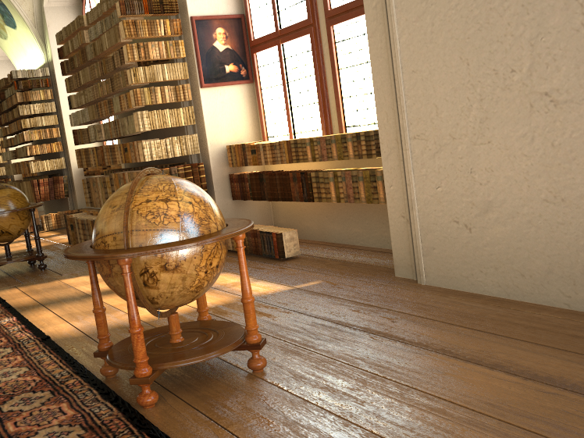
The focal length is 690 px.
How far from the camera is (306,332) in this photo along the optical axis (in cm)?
535

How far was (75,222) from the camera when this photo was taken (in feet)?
39.4

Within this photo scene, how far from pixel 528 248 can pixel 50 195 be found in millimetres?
13439

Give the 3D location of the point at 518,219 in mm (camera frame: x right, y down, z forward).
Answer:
(1721, 1, 5355)

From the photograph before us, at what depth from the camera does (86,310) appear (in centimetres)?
714

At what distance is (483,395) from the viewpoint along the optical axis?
12.4 feet

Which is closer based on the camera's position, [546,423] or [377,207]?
[546,423]

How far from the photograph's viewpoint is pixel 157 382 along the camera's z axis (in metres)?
4.65

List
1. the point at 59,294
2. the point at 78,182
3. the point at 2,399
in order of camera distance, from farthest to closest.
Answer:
the point at 78,182, the point at 59,294, the point at 2,399

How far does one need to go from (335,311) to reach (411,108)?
1894 millimetres

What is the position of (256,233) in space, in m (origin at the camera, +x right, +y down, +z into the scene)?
(-0.46, 0.19, 8.85)

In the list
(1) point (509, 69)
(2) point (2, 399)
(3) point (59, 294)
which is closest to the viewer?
(2) point (2, 399)

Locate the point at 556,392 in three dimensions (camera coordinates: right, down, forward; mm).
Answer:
(1394, 916, 3721)

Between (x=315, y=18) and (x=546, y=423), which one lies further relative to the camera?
(x=315, y=18)

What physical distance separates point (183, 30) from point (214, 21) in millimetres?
473

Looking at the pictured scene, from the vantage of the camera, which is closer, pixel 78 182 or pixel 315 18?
pixel 315 18

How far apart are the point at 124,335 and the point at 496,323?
308cm

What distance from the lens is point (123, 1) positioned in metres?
9.21

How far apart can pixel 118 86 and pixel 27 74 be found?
24.3 feet

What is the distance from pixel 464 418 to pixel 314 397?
90 cm

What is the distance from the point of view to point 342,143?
765 centimetres

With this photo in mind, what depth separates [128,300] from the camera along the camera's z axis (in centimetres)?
412

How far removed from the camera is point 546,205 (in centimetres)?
512
